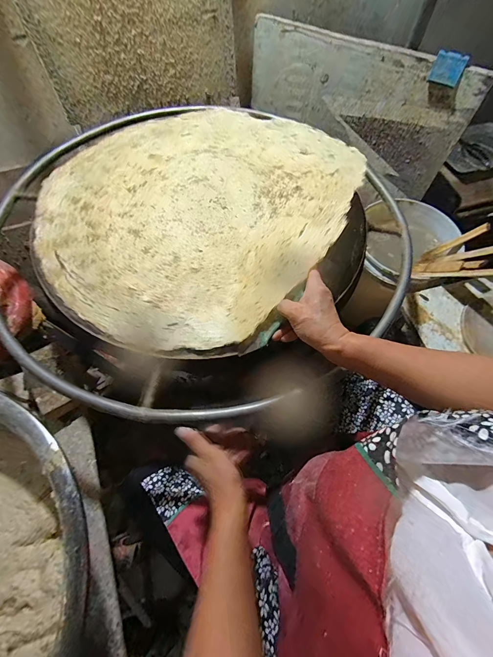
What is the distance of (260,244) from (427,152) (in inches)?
25.94

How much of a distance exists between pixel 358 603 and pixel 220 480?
0.804ft

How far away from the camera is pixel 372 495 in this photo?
0.615 feet

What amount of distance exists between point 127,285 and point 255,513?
442mm

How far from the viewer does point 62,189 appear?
612 mm

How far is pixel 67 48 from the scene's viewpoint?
72.5 centimetres

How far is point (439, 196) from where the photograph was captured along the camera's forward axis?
1.108m

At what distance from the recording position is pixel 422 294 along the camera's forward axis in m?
0.716

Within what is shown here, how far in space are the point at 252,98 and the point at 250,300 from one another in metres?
0.787

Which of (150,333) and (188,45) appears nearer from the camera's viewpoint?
(150,333)

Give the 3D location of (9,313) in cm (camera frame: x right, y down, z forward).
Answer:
(-52.7, -3.4, 67.2)

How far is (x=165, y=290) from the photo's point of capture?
513 mm

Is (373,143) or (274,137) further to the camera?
(373,143)

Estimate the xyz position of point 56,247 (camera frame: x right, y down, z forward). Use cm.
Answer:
(-34.2, -14.7, 54.7)

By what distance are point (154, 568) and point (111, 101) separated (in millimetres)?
1482

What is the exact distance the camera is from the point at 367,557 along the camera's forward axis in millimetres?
163

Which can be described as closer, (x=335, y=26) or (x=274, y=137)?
(x=274, y=137)

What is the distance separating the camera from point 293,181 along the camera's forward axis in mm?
601

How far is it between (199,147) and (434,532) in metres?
0.768

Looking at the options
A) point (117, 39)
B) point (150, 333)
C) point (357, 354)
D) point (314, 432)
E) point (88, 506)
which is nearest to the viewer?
point (357, 354)

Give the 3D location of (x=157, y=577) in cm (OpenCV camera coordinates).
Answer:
(-30.5, 85.3, 103.8)

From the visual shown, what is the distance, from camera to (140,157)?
0.668 meters

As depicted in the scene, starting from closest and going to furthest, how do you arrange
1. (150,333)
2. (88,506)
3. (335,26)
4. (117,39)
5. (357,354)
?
(357,354) → (150,333) → (88,506) → (117,39) → (335,26)
